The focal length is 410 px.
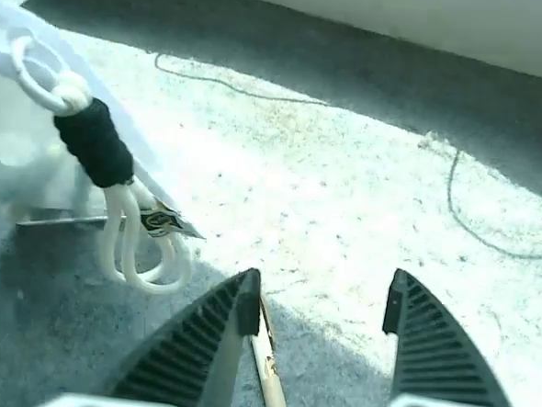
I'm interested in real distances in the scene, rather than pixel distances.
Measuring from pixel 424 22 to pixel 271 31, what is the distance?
0.156 m

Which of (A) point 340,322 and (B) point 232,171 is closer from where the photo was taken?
(A) point 340,322

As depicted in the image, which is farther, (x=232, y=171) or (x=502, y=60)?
(x=502, y=60)

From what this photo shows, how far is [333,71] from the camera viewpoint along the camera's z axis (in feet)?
1.301

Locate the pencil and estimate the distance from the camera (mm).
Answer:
[266, 381], 235 mm

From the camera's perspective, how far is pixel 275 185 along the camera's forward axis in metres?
0.324

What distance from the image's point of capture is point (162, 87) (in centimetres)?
40.5

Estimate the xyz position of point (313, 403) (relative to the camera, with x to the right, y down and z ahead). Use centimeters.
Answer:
(2.4, 11.2, 23.2)

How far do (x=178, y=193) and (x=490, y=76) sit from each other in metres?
0.297

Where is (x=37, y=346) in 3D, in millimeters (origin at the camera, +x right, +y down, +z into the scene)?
(-146, 90, 268)

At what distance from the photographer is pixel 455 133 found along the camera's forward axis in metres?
0.337

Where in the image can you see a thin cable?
(479, 238)

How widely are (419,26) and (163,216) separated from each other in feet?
1.068

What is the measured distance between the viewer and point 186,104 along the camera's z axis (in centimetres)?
38.8

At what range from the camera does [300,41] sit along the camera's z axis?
16.87 inches

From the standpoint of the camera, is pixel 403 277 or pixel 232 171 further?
pixel 232 171

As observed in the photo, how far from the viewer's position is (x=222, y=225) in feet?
1.004

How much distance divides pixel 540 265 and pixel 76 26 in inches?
20.24

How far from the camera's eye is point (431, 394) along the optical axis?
77mm

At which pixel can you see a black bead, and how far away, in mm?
[95,141], 162 mm
